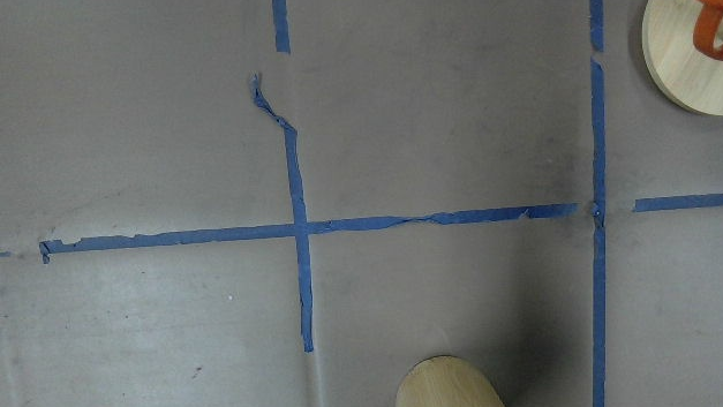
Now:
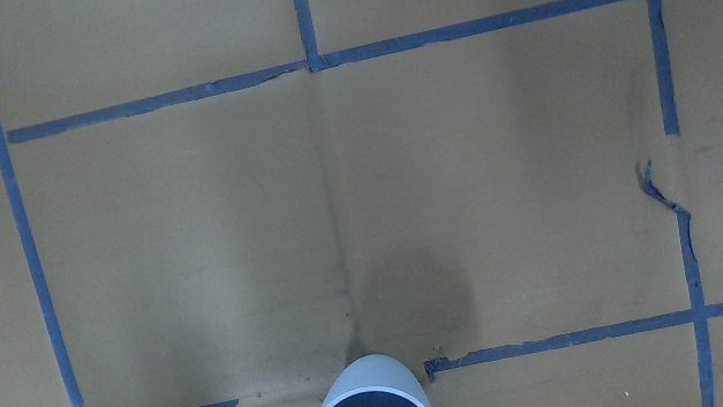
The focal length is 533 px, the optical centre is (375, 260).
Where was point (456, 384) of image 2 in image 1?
[68, 267]
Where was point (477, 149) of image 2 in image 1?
[98, 37]
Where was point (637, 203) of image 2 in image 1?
[247, 113]
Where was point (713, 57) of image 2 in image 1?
out of view
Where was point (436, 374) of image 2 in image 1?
[50, 255]
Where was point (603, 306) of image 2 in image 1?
[211, 209]
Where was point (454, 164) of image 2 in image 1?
[75, 49]
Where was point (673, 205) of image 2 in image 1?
[281, 121]
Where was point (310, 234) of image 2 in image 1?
out of view
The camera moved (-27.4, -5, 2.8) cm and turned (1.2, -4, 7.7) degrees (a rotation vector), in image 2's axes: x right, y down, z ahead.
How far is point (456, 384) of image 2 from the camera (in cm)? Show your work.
Same point in image 1: (68, 267)
Lens distortion: small
With the camera's turn undone = (68, 267) rotated by (-1.2, 4, -7.7) degrees = (120, 315)
Disparity in x = 120 - 456 = -336 px
Pixels from centre = 120 - 375 = -255 px
Depth = (focal length * move right - pixels from centre * move ahead) / disparity = (533 * (-27.4) - (-255) * 2.8) / (-336) = (-14604.2 - (-714)) / (-336) = -13890.2 / (-336) = 41.3 cm
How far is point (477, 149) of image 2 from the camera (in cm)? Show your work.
Same point in image 1: (98, 37)
Lens distortion: small
With the camera's turn undone = (98, 37) rotated by (-1.2, 4, -7.7) degrees = (120, 92)
Disparity in x = 120 - 477 = -357 px
Pixels from centre = 120 - 375 = -255 px
Depth = (focal length * move right - pixels from centre * move ahead) / disparity = (533 * (-27.4) - (-255) * 2.8) / (-357) = (-14604.2 - (-714)) / (-357) = -13890.2 / (-357) = 38.9 cm
